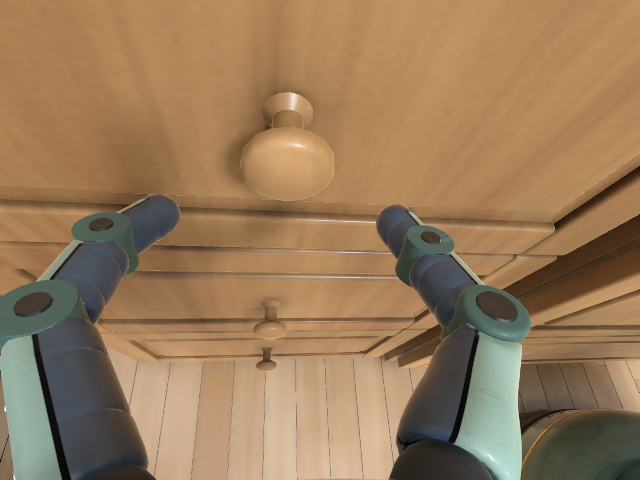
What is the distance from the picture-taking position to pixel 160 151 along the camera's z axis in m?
0.135

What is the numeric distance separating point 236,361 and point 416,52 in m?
0.650

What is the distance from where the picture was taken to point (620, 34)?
0.101m

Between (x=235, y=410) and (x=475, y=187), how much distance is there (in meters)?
0.603

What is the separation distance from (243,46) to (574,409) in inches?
33.64

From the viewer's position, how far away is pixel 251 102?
0.383 ft

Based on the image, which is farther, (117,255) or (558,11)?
(558,11)

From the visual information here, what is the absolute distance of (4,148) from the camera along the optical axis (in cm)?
13.0

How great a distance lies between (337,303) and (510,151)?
217 mm

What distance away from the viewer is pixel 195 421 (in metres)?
0.599

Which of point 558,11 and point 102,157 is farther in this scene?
point 102,157

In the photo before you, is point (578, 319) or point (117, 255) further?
point (578, 319)

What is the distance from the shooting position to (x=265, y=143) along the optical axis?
0.096 metres

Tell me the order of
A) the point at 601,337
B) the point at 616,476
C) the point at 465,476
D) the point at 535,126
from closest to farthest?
the point at 465,476 < the point at 535,126 < the point at 601,337 < the point at 616,476

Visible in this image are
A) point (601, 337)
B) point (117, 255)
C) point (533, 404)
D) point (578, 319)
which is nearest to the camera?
point (117, 255)

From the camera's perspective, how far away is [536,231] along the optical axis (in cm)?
21.1

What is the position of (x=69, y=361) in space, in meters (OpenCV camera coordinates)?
(-0.033, 0.016, 0.046)

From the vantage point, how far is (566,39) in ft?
0.335

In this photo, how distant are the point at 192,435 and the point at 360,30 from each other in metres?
0.672

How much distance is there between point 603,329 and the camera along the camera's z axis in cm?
39.8

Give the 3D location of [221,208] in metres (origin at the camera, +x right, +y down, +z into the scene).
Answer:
(-0.052, -0.017, 0.182)

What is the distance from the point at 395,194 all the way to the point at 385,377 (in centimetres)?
60.0

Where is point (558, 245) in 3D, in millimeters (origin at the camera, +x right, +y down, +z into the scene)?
(160, 4, 230)
